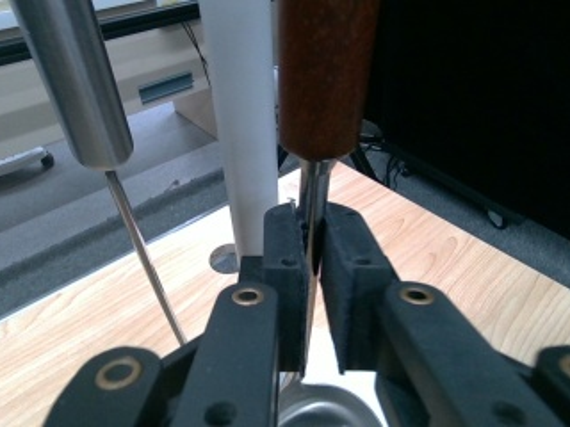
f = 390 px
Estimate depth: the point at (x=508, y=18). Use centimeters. around 93.5 cm
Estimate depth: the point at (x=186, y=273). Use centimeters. around 44.9 cm
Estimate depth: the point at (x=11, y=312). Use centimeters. around 111.1 cm
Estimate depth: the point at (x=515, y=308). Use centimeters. around 40.6 cm
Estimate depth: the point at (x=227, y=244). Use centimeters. around 48.3 cm
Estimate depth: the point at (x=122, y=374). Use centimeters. around 5.5 cm
